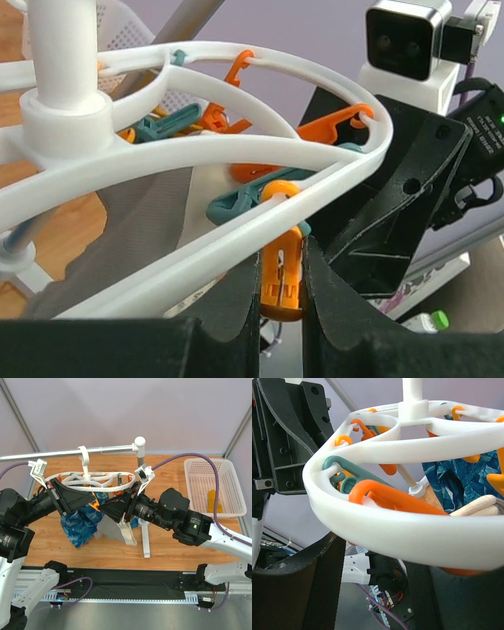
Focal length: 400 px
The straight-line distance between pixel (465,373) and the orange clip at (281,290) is 0.09 m.
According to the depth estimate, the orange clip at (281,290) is 0.12 m from the camera.
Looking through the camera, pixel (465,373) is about 0.03 m away.
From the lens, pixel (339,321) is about 0.07 m away.
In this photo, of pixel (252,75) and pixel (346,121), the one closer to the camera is pixel (346,121).
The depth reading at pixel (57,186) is 0.12 m.
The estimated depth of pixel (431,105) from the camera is 0.22 m.
